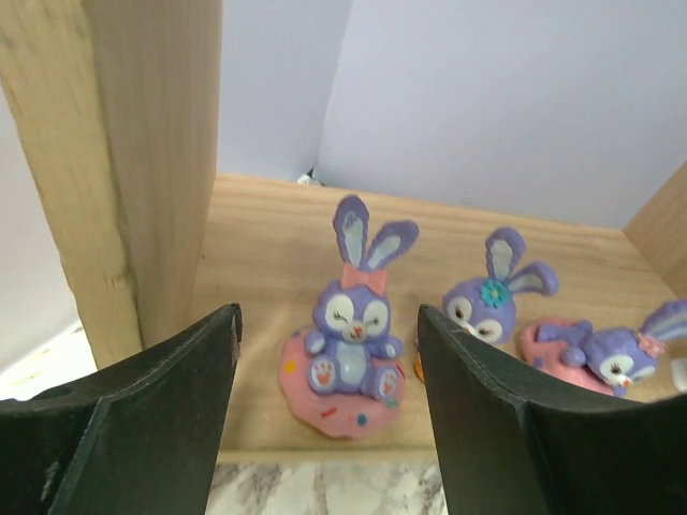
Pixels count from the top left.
Does the camera see the point at <253, 287> at a greater distance than the point at <292, 63>? Return a boolean. false
Which one is farther, camera-wise: the point at <81, 278> or the point at <1, 126>? the point at <1, 126>
How far is the point at <150, 209> from me, looking through this camera? (in cm) about 11.4 centimetres
distance camera the point at <190, 390>
(in cm) about 10.3 centimetres
is the point at <556, 137> closer than 80 centimetres to the camera
Return a boolean. true
